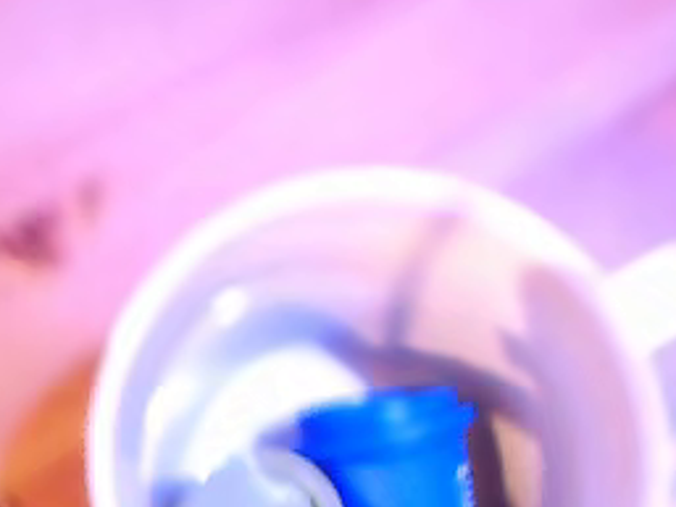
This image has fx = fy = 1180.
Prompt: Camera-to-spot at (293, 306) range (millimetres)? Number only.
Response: 215

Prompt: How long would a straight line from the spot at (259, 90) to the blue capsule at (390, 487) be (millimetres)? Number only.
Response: 100

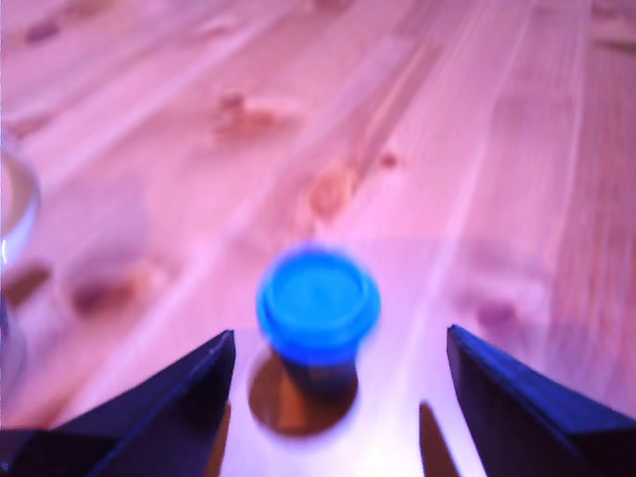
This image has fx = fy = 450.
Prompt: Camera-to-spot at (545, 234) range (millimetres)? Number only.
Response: 201

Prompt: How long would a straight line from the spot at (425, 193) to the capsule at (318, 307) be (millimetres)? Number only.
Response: 116

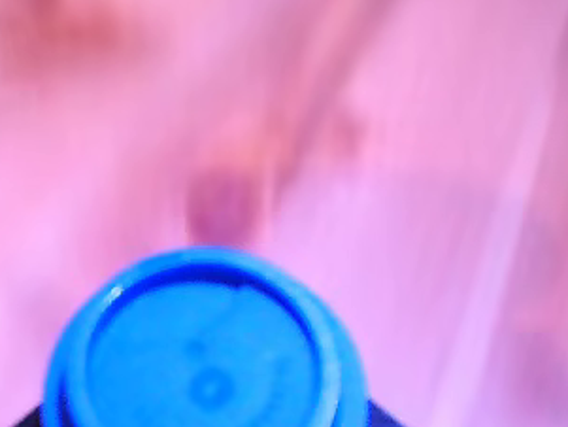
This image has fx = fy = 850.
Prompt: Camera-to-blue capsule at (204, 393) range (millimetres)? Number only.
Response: 93

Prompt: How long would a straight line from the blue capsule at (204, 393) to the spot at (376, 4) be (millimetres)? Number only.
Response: 180

